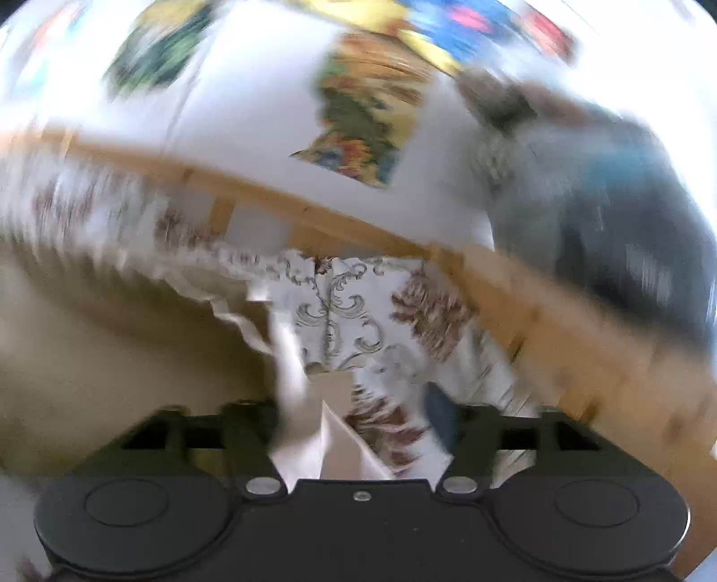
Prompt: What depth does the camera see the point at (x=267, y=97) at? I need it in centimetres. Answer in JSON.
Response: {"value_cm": 66.9}

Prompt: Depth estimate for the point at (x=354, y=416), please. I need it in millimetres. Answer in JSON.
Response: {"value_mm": 360}

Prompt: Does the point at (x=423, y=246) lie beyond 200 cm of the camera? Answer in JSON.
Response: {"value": false}

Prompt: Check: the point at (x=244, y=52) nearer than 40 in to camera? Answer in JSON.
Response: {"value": true}

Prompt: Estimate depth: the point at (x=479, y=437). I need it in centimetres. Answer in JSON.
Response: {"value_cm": 7.5}

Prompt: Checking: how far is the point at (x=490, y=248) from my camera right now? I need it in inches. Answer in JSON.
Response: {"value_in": 28.1}

